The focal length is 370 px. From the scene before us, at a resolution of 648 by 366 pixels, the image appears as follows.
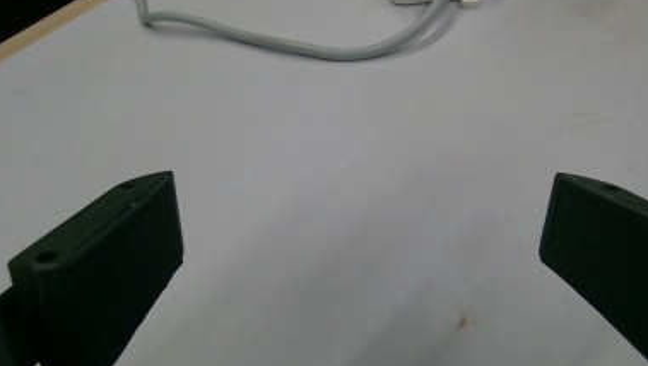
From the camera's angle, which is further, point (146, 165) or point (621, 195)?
point (146, 165)

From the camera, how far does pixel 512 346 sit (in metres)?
0.131

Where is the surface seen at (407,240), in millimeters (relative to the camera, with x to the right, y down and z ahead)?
(36, 25, 161)

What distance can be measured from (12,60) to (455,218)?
1.215 ft

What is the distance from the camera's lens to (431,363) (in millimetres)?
134

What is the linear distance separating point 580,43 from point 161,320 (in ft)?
0.842

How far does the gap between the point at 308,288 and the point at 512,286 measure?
82mm

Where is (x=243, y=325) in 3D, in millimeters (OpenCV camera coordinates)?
(-34, 60, 156)

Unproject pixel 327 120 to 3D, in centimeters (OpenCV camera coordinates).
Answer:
(0.2, -3.5, 20.7)

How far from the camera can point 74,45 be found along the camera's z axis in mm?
307

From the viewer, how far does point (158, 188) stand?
8.1 centimetres

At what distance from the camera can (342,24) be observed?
24.9 cm

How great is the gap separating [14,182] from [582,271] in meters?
0.294

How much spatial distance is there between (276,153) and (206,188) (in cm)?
4.2

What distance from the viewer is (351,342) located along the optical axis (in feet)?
0.471

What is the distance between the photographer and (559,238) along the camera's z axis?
87mm

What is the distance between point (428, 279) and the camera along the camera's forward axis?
15.0 cm

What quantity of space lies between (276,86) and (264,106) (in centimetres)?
1.7

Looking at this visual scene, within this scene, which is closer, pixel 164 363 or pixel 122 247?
pixel 122 247

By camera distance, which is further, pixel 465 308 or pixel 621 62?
pixel 621 62

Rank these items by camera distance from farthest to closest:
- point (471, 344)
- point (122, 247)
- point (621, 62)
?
point (621, 62), point (471, 344), point (122, 247)

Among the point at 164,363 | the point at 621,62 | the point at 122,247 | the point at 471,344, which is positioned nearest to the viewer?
the point at 122,247

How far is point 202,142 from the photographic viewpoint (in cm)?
21.8
